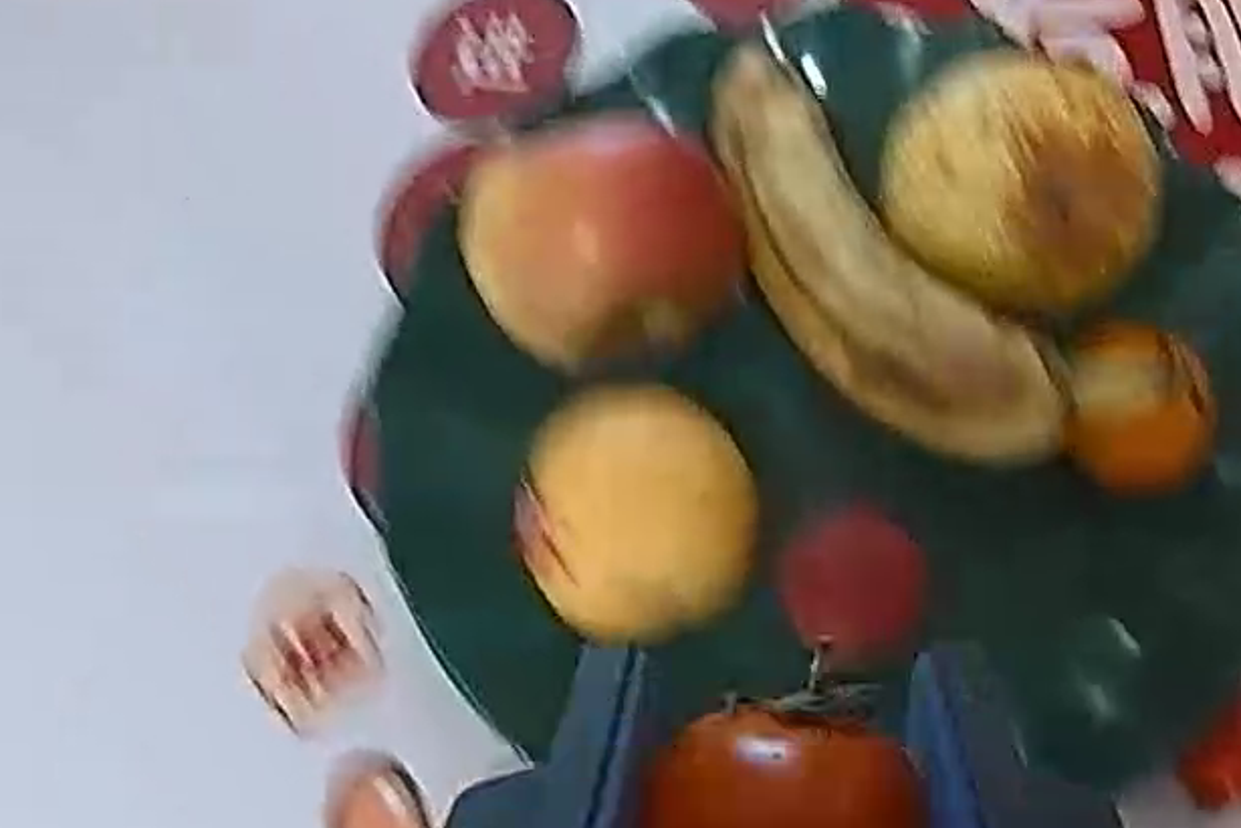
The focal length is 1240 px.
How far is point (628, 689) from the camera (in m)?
0.111
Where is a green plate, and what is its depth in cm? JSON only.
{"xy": [1175, 598], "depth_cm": 28.9}
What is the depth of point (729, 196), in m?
0.308
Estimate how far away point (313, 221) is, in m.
0.361
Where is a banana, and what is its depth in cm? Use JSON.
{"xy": [872, 295], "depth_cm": 29.5}
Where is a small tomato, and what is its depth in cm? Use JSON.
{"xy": [1235, 750], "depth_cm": 26.4}
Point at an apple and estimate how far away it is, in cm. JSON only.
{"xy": [600, 245], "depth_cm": 28.5}
